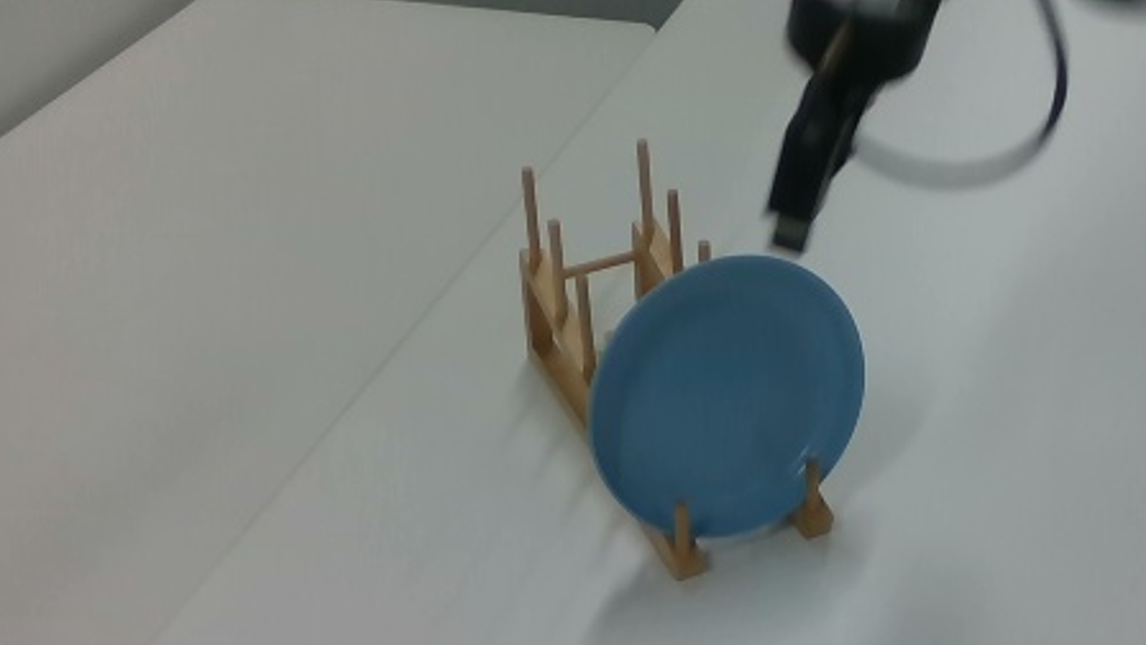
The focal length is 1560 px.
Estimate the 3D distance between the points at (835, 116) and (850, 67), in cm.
3.0
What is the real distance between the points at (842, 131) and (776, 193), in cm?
5.2
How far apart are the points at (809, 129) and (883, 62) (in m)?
0.051
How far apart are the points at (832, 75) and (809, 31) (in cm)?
2.6
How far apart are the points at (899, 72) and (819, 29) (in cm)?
5.0
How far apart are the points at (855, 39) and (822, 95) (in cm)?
4.1
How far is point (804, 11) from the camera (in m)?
0.808
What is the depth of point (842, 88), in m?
0.820
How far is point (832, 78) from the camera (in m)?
0.817
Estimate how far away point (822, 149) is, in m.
0.813
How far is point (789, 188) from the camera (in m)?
0.855
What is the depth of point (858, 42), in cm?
79.7
